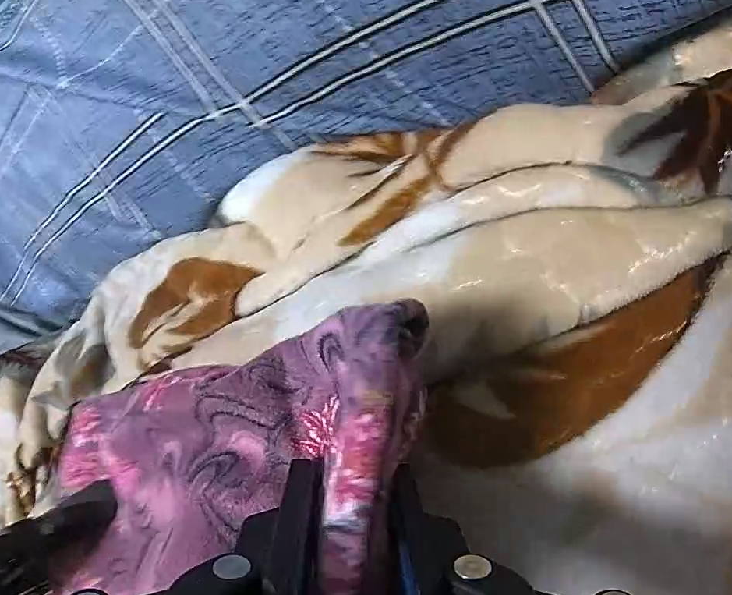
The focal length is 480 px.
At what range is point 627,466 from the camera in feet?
0.333

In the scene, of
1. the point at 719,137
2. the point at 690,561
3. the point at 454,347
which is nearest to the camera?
the point at 690,561

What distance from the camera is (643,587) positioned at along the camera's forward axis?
83 mm

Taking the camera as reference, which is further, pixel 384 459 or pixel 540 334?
pixel 540 334

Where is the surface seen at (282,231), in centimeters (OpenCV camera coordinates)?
(-4.0, -3.2, 23.1)

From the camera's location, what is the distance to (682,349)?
10.5cm

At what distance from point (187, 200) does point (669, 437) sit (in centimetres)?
27.4

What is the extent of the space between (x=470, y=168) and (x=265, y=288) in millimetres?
117

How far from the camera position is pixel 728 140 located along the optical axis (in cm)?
10.0

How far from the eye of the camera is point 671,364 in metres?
0.106

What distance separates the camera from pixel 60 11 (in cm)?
19.7

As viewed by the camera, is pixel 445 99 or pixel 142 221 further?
pixel 142 221

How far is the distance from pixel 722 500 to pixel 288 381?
0.112 metres

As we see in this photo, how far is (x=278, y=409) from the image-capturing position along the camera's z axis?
0.388 feet

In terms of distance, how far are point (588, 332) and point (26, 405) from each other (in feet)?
1.515

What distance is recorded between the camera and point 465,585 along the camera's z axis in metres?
0.068

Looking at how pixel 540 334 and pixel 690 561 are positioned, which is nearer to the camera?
pixel 690 561

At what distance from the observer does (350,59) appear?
0.595 feet

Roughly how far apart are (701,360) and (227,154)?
23.0cm

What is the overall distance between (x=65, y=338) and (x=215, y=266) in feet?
0.782

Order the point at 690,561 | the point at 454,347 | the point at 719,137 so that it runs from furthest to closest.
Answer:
1. the point at 454,347
2. the point at 719,137
3. the point at 690,561

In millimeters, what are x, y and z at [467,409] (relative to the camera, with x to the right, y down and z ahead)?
(31, 34, 142)

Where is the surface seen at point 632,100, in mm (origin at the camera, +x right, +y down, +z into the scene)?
(83, -63, 125)
